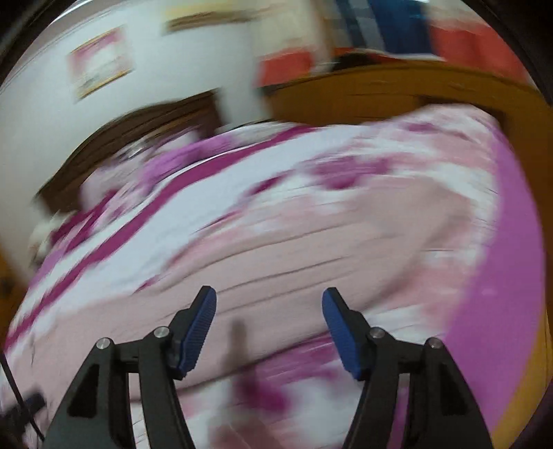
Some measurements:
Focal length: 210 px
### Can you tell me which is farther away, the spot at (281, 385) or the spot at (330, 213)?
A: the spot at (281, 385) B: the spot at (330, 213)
B

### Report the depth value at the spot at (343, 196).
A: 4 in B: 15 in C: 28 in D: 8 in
D

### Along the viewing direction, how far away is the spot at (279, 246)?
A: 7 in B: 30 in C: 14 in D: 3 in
A

